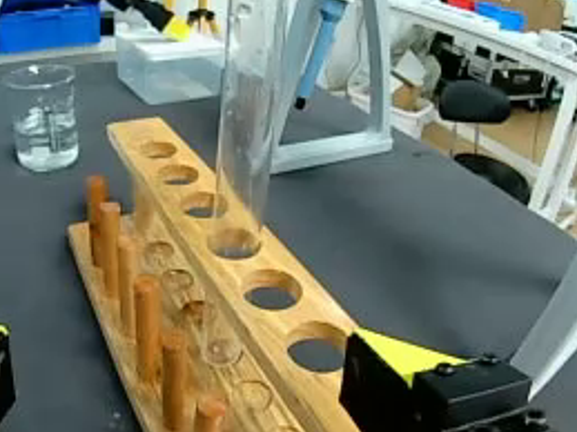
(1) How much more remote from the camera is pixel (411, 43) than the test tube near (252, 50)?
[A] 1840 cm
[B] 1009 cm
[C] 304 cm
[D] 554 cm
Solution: [C]
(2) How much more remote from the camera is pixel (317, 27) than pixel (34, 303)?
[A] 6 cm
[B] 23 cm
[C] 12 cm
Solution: [C]
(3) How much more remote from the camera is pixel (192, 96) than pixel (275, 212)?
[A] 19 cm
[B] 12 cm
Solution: [A]
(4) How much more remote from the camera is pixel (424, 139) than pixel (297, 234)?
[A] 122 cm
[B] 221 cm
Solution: [B]
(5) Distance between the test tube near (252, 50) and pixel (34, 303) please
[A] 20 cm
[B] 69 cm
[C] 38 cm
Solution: [A]
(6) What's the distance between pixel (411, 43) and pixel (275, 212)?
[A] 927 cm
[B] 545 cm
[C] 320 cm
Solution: [C]
